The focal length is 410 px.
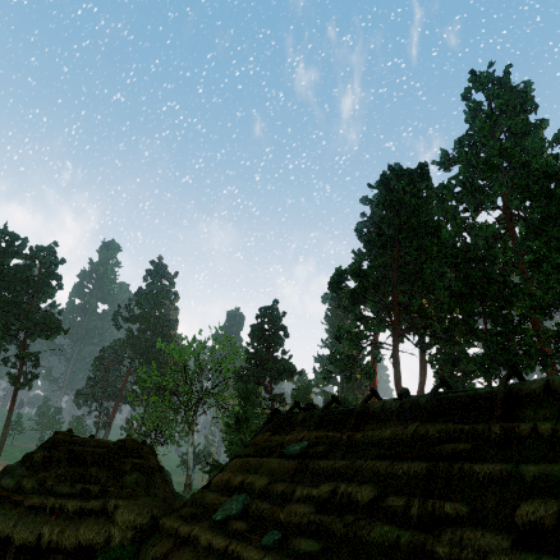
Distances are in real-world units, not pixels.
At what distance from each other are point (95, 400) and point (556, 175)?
75.9m

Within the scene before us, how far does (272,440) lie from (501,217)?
2110 inches

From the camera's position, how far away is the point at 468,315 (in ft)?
113

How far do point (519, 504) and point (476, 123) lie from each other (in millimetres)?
68874

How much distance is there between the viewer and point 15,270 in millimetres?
61616

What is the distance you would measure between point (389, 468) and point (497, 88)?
66902 millimetres

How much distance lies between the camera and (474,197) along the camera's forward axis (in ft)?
168

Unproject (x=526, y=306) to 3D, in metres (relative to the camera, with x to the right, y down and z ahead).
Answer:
(17.45, 2.01, 29.50)

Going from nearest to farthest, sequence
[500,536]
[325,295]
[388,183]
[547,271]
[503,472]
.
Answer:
1. [500,536]
2. [503,472]
3. [547,271]
4. [388,183]
5. [325,295]

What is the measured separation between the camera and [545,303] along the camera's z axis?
29.5m

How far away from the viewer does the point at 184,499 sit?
54.5 feet

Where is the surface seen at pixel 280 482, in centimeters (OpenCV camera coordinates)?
(0, 523, 1011)

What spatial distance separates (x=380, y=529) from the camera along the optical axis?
6.50 metres

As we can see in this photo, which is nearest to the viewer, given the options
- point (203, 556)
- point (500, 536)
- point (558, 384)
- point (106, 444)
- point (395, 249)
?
point (500, 536)

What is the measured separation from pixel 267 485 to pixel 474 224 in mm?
59869

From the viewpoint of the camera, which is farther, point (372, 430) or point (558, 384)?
point (372, 430)

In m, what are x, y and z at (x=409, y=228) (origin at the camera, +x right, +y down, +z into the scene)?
(12.30, -4.72, 39.84)

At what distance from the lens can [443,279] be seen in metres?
41.2

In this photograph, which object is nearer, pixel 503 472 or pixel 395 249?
pixel 503 472

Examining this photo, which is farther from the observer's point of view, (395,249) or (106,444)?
(395,249)

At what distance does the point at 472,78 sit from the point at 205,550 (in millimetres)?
69937

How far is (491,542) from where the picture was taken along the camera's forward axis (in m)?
5.26

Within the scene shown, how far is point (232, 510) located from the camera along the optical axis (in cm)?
975
